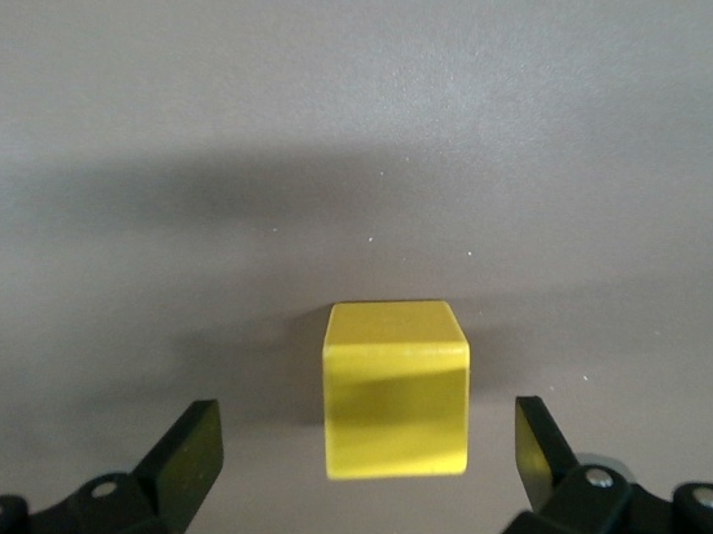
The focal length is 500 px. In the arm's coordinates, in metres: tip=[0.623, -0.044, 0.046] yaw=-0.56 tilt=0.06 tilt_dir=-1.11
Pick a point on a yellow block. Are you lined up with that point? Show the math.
Yellow block: at (396, 357)
Going straight down, the gripper lands at: (368, 409)
Gap right in the picture ~ 0.010 m
Gap up in the picture ~ 0.018 m
Picture right, in the arm's axes = (cos(yaw), sin(yaw)) = (cos(-0.56), sin(-0.56)) = (0.847, -0.531)
Picture up, in the arm's axes = (-sin(yaw), cos(yaw)) = (0.531, 0.847)
Move = gap right * picture right + gap up * picture up = 0.010 * (0.847, -0.531) + 0.018 * (0.531, 0.847) = (0.018, 0.010) m
New position = tip + move = (0.623, -0.044) + (0.018, 0.010) = (0.641, -0.034) m
Distance to move = sqrt(0.018**2 + 0.010**2) = 0.021 m
Lined up (within 0.02 m)? 0.021 >= 0.02, so no
